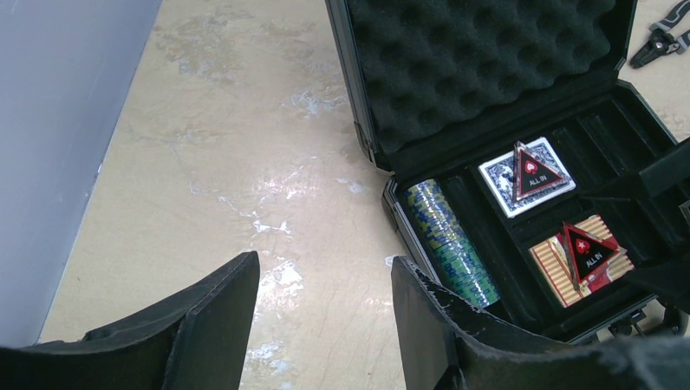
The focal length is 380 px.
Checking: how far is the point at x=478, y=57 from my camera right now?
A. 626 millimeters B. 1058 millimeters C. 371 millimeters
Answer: C.
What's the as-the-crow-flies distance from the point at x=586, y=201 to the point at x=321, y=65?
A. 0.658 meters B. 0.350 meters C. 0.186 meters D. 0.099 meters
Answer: B.
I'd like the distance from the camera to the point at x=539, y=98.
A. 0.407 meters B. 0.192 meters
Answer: A.
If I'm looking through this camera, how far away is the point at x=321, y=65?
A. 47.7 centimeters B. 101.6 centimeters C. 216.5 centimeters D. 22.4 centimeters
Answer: A.
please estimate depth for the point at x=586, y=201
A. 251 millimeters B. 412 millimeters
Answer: B.
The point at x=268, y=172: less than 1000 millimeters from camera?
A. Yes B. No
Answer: A.
